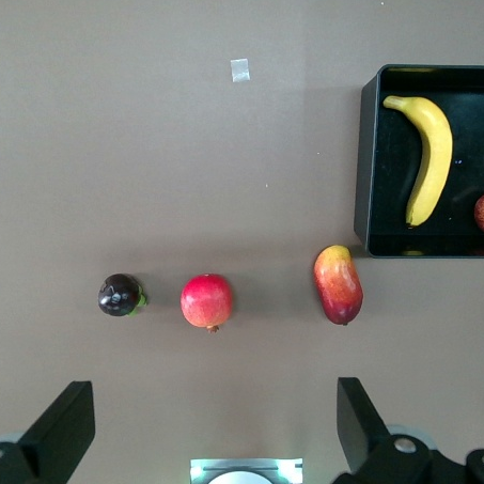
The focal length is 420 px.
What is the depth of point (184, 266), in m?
0.64
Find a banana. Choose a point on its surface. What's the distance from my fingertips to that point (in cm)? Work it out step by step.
Where the fingertips would meet: at (217, 388), depth ≈ 16.4 cm
Banana: at (424, 114), depth ≈ 56.5 cm
Forward = object depth - fingertip depth = 56.5 - 16.4 = 40.1 cm
Right of the fingertips ≈ 25.8 cm
Down from the fingertips ≈ -22.3 cm
Total distance = sqrt(forward^2 + right^2 + down^2) = sqrt(40.1^2 + 25.8^2 + (-22.3)^2) = 52.6 cm
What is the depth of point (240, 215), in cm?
62.8
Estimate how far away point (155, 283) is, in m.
0.65
